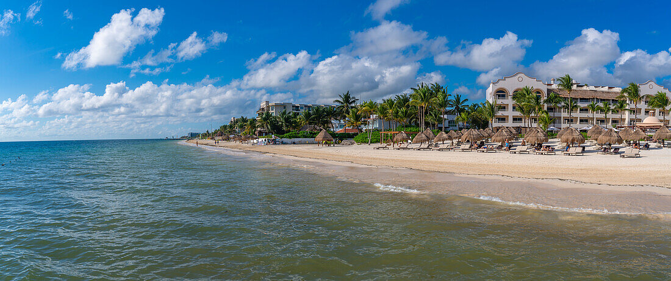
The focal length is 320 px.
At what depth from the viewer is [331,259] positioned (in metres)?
6.18

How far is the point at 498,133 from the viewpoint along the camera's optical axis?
96.8ft

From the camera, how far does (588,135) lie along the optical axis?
1117 inches

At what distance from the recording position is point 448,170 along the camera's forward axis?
59.5 ft

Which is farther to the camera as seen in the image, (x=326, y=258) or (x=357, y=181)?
(x=357, y=181)

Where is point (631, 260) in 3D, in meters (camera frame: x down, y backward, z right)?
(2.15, -5.68, 5.29)

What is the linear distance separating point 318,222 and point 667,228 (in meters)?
8.15

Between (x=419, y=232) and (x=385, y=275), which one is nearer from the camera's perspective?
(x=385, y=275)

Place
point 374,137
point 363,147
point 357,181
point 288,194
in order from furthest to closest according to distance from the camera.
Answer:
1. point 374,137
2. point 363,147
3. point 357,181
4. point 288,194

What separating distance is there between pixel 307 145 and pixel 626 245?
49256 millimetres

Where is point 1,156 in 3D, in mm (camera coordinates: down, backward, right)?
(2794, -53875, -56658)

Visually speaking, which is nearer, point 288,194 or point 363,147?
point 288,194

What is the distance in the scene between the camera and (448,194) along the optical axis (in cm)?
1169

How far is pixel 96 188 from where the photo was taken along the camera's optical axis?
15.5m

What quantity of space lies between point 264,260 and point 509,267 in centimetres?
447

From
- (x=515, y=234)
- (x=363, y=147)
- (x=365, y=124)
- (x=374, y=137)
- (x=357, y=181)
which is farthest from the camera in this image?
(x=365, y=124)

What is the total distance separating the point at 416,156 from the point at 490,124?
39.8 metres

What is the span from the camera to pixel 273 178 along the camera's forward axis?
57.3ft

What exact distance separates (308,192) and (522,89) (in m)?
56.7

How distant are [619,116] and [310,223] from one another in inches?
3125

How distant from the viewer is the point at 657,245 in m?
6.30

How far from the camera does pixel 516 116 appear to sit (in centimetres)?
6016

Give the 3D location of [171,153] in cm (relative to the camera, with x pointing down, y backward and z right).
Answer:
(204, -5047, -2613)
